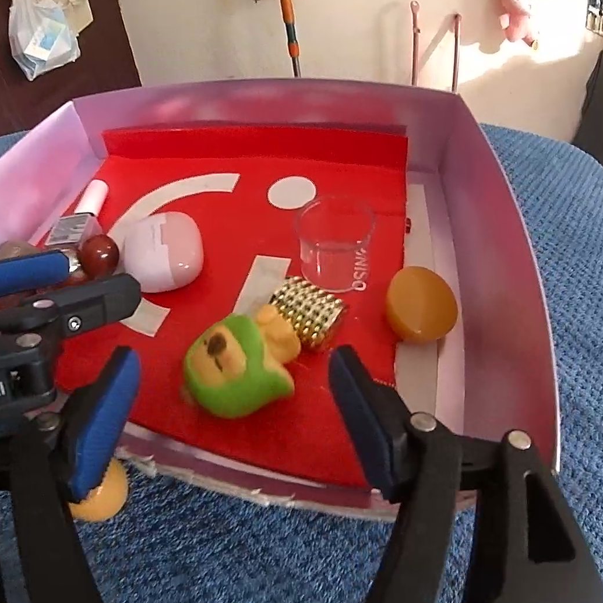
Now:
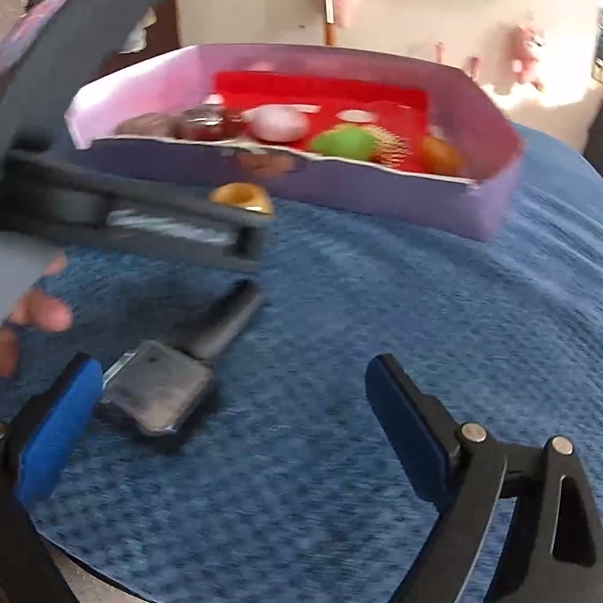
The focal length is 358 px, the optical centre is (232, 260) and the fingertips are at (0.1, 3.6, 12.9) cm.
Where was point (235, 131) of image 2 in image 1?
[107, 270]
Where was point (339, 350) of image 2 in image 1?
out of view
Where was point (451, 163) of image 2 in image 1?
[428, 339]
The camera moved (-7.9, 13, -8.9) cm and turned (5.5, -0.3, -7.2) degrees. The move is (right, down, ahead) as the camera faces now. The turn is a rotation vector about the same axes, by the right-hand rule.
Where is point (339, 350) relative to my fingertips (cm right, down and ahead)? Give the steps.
Same point in image 1: out of view, so can't triangulate
Estimated depth: about 14.0 cm
Right of the camera: about 4.4 cm
Down from the camera: about 3.7 cm
From the fingertips = (right, down, depth) - fingertips = (4.4, 3.7, 14.0) - (0.1, 3.6, 12.9) = (4.3, 0.1, 1.1) cm
Is that point where the fingertips would close? maybe
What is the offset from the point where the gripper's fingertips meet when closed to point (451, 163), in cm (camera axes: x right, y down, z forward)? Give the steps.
Same point in image 1: (428, 339)
Lens distortion: too large to triangulate
Estimated depth: about 22.6 cm
Right of the camera: about 16.5 cm
Down from the camera: about -7.4 cm
From the fingertips = (right, down, depth) - fingertips = (16.5, -7.4, 22.6) - (0.1, 3.6, 12.9) = (16.4, -11.0, 9.7) cm
Is that point where the fingertips would close? no
